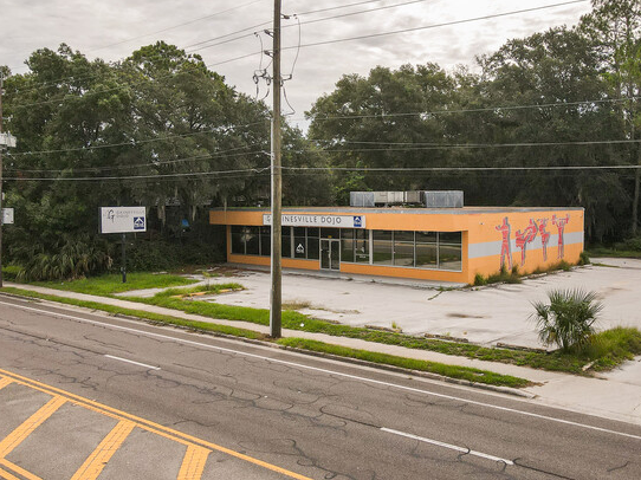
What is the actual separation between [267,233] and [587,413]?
31.6 m

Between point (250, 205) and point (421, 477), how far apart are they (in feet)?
136

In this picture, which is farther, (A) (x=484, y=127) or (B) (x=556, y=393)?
(A) (x=484, y=127)

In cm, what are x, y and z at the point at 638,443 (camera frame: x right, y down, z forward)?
(553, 356, 960)

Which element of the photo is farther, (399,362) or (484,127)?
(484,127)

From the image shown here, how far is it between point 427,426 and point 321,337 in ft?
28.0

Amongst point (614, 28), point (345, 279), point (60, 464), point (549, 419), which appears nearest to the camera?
point (60, 464)

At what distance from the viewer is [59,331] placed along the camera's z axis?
21.1 m

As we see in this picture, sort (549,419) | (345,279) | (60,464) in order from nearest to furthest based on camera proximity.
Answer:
1. (60,464)
2. (549,419)
3. (345,279)

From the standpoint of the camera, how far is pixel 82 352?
17.5m

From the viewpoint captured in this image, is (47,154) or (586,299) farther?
(47,154)

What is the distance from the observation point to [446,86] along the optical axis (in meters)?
66.1

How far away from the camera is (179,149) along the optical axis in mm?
38185

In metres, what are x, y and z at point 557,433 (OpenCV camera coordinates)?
(4.33, 3.54, 10.20)

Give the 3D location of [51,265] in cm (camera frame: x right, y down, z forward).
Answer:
(-1561, 147, 3523)

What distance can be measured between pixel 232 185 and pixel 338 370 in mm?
28699

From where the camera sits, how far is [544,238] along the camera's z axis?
36.5 meters

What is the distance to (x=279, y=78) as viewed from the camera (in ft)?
61.7

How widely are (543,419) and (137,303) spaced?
20.4m

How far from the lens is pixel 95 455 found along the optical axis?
952 centimetres

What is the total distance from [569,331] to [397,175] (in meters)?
47.3

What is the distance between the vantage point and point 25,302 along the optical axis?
95.0ft

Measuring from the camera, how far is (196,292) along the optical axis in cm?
2896
